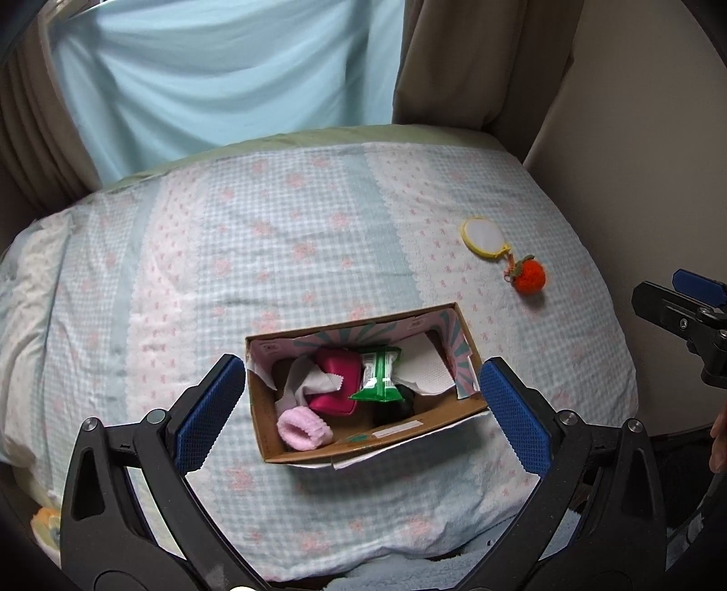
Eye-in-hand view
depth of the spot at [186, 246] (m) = 0.524
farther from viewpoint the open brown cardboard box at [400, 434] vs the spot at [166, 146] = spot at [166, 146]
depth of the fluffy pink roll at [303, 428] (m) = 0.324
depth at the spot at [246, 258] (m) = 0.522
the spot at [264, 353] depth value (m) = 0.387
